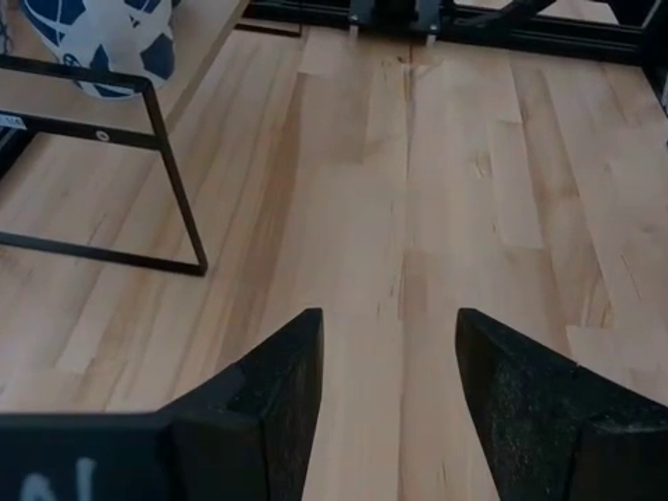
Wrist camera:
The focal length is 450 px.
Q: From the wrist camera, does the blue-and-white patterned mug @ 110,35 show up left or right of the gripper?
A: left
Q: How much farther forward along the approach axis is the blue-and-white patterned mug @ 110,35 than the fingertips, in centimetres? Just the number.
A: 16.8
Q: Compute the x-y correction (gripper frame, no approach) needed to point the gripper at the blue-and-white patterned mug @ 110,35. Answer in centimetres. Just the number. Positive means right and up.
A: [-14.3, 8.5]
